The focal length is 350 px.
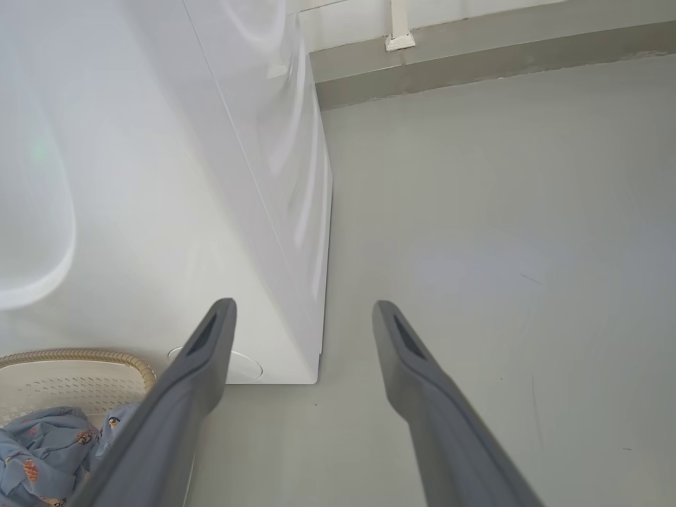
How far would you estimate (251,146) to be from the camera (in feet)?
0.862

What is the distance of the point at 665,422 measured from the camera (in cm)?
35.9

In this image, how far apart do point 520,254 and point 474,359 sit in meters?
0.179

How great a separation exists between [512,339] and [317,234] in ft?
0.896

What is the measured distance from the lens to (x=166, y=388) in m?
0.077

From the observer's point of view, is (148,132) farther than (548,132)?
No

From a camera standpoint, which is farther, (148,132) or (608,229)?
(608,229)

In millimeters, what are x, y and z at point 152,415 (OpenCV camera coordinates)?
(-39, 35, 70)

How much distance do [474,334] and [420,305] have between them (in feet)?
0.244

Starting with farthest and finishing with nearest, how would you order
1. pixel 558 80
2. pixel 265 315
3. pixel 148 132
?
pixel 558 80
pixel 265 315
pixel 148 132

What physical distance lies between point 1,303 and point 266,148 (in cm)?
31.4

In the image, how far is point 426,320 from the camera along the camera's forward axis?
1.561ft

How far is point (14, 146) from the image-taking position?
7.71 inches

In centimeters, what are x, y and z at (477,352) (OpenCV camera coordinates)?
(16.4, 11.7, 43.7)

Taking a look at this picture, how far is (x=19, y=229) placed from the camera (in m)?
0.250

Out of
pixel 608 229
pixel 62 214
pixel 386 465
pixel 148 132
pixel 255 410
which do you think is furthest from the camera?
pixel 608 229

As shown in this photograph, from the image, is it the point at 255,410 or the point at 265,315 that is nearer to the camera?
the point at 265,315

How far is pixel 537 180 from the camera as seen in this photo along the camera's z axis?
0.617m

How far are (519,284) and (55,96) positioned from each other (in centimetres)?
51.9

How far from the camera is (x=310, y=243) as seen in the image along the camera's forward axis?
447mm

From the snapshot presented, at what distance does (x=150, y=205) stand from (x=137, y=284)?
0.096m

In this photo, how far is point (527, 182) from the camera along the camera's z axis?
620 millimetres

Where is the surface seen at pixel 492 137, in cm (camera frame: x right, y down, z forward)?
(30.2, -22.8, 72.4)
